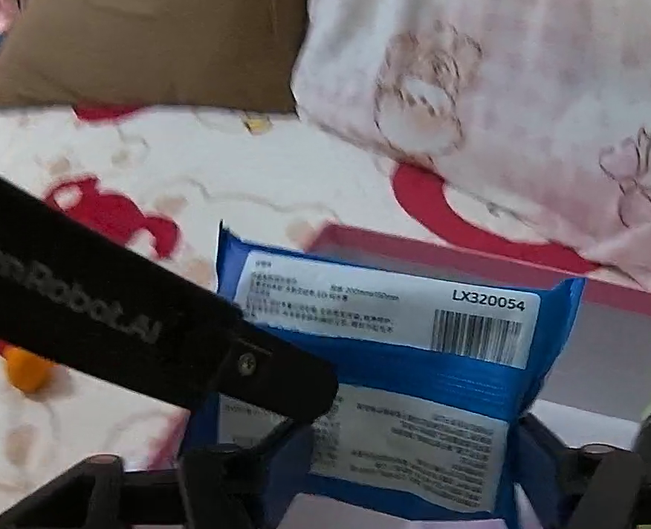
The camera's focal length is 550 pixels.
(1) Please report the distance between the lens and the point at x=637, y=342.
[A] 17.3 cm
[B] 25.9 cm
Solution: [B] 25.9 cm
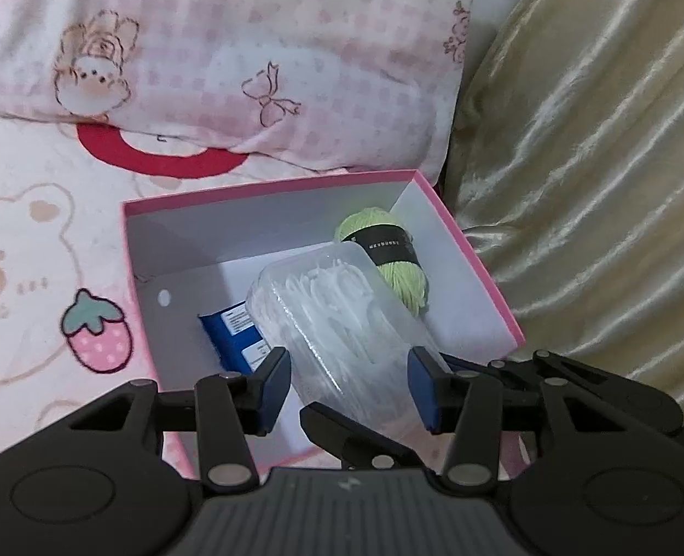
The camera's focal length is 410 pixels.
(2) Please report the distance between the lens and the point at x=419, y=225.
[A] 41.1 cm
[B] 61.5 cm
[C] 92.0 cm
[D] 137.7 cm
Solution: [A] 41.1 cm
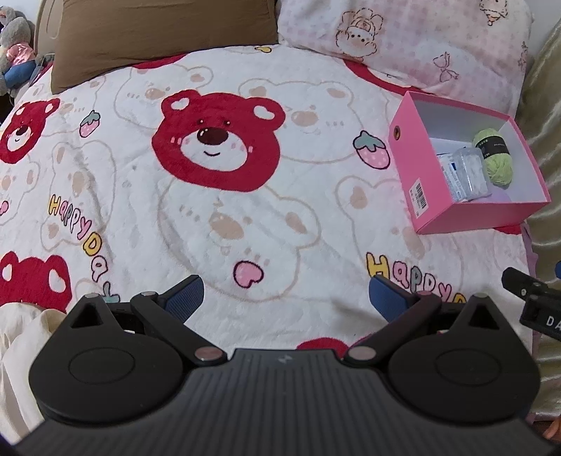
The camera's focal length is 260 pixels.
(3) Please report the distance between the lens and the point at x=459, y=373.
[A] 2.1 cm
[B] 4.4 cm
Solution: [B] 4.4 cm
